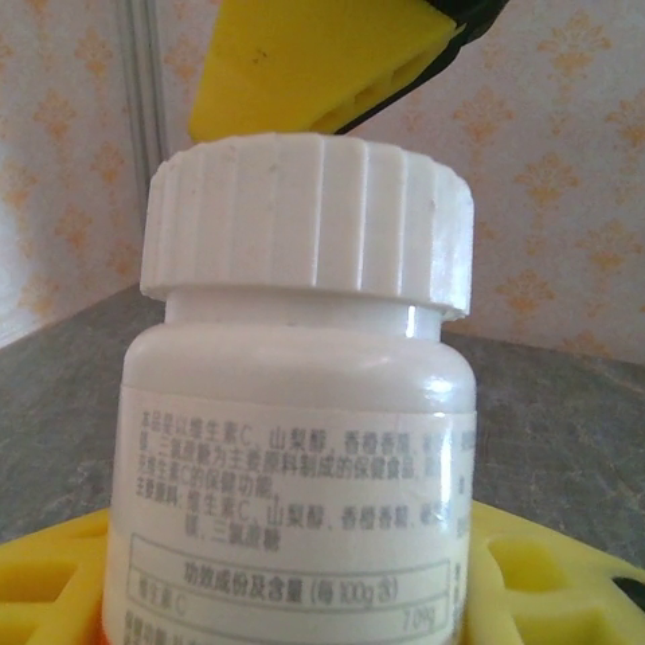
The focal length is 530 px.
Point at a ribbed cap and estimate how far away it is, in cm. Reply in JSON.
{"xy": [296, 211], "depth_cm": 5.1}
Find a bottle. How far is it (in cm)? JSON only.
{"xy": [293, 470], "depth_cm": 4.9}
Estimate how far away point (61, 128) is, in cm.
58.8
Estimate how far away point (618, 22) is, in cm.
46.6
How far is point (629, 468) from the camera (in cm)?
37.5
